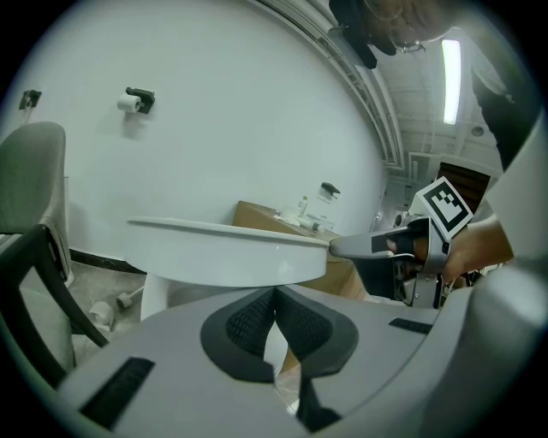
### From the viewpoint of this shot, is the point at [367, 216] under 1.1 m away?
no

### is the point at [229, 181] further away than 2 m from cam
no

### Is the point at [193, 275] more than 0.04 m from where the picture was taken?
yes

### Please verify whether the lens is less than 0.5 m from the point at [292, 164].
no

### Give me the depth of the point at [324, 224]. Answer in a sentence.
Its depth is about 1.133 m.

